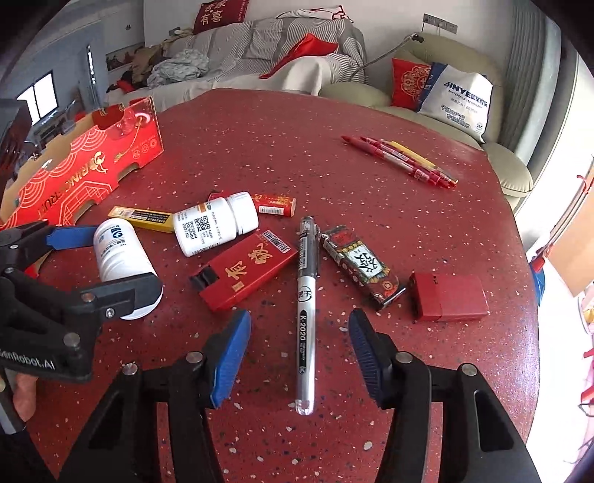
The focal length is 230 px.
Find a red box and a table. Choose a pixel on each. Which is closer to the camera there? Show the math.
Red box: pixel (243, 269), depth ≈ 14.0 cm
Table: pixel (334, 123), depth ≈ 33.7 cm
Depths: 14.0 < 33.7
Closer: red box
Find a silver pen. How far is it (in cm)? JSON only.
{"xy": [307, 316], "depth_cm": 12.2}
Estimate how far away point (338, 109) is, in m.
0.39
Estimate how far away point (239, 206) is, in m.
0.15
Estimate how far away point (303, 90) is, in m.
0.84
